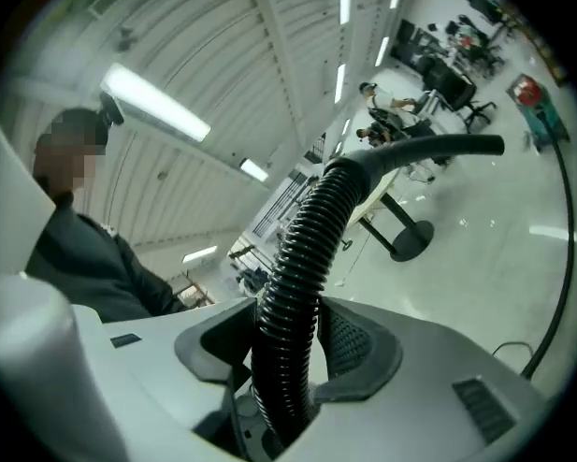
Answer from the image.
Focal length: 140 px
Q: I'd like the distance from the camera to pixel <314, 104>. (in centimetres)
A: 298.0
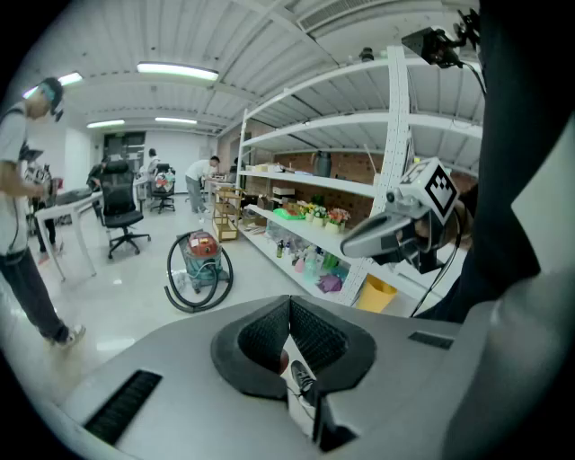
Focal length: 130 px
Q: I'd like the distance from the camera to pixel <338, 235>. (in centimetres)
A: 117.4
